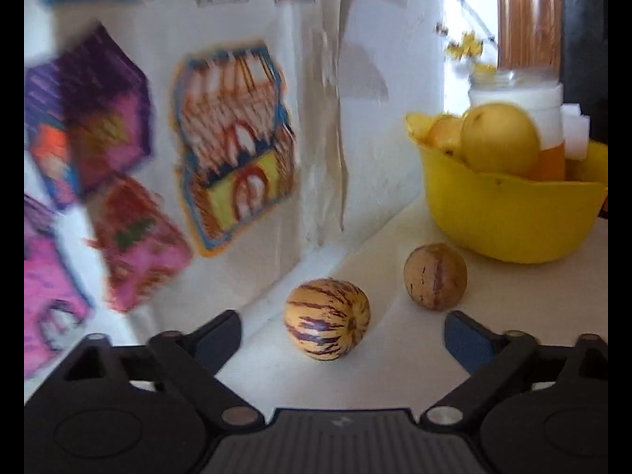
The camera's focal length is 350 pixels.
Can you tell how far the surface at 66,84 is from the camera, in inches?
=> 4.0 inches.
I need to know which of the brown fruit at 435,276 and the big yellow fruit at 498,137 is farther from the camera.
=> The brown fruit.
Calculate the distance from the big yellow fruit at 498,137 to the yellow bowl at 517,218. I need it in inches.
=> 2.6 inches.
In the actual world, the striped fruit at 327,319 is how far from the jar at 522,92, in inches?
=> 8.2 inches.
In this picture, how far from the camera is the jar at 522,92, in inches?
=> 8.2 inches.
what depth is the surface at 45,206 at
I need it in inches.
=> 4.3 inches.
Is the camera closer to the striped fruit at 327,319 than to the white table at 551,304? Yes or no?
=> Yes.
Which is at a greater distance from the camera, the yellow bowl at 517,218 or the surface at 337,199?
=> The surface at 337,199.
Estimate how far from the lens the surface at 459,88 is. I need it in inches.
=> 13.9 inches.
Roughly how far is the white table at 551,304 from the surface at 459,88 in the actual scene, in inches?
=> 10.3 inches.
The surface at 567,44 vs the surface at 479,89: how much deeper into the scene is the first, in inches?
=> 6.6 inches.
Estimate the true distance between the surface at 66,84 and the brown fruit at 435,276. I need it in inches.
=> 9.3 inches.
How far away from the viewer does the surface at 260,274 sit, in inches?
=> 8.5 inches.
